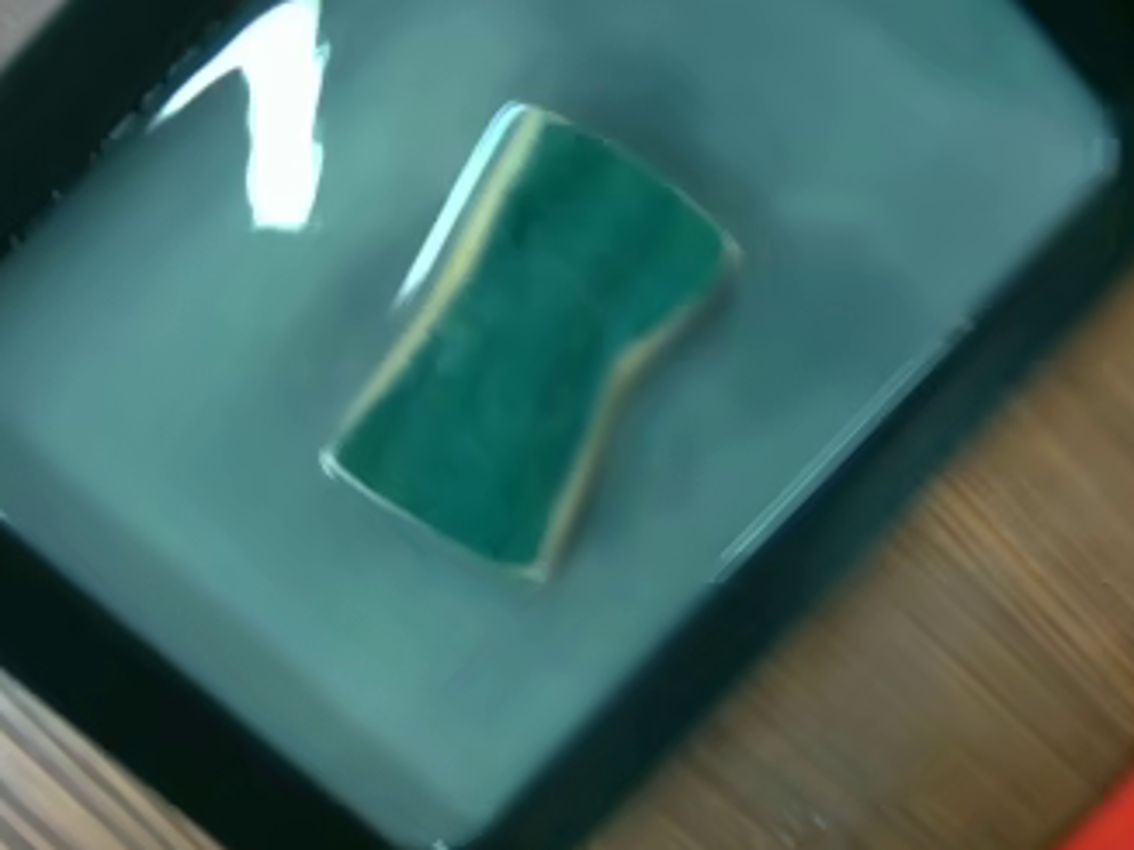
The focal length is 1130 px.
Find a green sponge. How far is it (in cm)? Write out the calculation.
Location: (584, 258)
Opposite edges: (415, 519), (634, 160)
Size in the image = sqrt((634 - 415)^2 + (519 - 160)^2) = 421 px
Actual size ≈ 8.8 cm
Depth = focal length * actual size / size in the image = 1130 * 8.8 / 421 = 23.6 cm
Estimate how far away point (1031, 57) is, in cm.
27.0
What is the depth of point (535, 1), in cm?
25.5
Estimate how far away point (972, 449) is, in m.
0.28
